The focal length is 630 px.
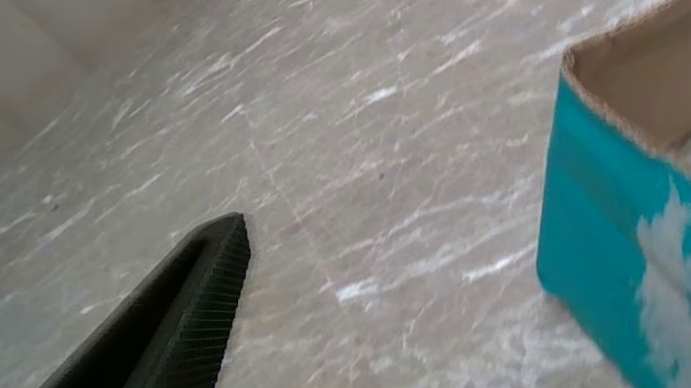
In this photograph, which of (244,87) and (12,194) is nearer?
(244,87)

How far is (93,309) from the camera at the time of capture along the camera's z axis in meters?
0.301

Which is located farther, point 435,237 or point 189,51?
point 189,51

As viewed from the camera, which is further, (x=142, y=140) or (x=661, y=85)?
(x=142, y=140)

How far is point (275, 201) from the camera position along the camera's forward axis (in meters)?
0.267

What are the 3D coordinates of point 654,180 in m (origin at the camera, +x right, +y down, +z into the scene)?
(0.050, -0.002, 0.096)

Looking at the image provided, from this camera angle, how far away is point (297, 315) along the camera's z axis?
0.703 feet

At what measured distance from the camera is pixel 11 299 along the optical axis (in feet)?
1.178

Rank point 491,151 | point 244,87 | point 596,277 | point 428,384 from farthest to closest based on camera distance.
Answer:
point 244,87, point 491,151, point 428,384, point 596,277

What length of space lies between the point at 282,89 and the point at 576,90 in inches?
9.25

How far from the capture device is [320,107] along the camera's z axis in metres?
0.294

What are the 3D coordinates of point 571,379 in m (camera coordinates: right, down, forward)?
(0.054, 0.045, 0.141)

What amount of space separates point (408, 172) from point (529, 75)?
56 mm

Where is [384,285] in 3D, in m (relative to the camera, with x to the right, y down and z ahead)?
(0.013, 0.030, 0.199)

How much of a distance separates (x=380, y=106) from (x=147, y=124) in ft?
0.635

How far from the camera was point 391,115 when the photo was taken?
0.258 m

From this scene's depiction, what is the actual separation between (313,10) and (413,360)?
24.9 centimetres

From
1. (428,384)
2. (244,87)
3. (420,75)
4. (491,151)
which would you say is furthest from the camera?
(244,87)

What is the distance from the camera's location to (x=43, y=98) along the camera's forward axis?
483mm

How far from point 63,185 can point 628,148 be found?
1.289ft

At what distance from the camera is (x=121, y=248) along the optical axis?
0.322 m

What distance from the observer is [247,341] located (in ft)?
0.726

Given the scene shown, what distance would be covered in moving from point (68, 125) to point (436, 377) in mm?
410
